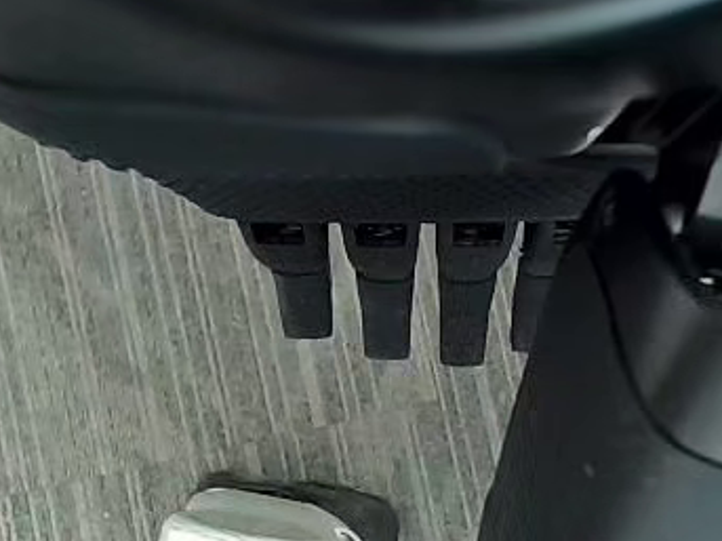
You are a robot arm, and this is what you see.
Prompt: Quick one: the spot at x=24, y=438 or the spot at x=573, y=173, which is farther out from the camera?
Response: spot at x=24, y=438

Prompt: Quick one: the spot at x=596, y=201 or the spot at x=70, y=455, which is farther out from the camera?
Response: spot at x=70, y=455

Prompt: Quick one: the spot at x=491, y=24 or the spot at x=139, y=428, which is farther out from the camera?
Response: spot at x=139, y=428

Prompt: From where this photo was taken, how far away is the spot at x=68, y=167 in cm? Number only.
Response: 63.2

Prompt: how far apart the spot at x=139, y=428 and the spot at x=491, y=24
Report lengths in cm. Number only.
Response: 60.9

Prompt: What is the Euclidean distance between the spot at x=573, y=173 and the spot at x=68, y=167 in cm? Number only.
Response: 63.2

